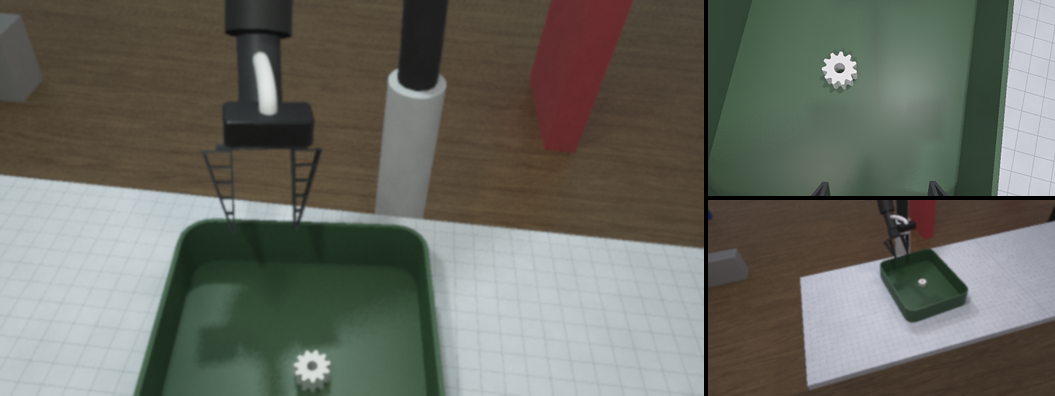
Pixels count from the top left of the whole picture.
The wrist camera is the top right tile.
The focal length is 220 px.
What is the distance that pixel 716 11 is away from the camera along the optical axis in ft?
0.66

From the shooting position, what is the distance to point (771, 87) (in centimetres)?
23.0

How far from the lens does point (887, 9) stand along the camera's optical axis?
26.0 cm

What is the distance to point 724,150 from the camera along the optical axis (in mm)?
212

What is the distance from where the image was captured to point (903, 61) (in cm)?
24.7

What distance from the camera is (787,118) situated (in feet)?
0.73

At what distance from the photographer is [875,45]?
24.9cm

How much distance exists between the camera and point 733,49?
0.23 meters

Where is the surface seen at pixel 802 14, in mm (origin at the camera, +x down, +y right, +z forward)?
(-90, -86, 251)

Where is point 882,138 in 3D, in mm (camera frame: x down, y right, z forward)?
(44, 1, 225)

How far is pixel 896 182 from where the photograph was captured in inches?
8.51
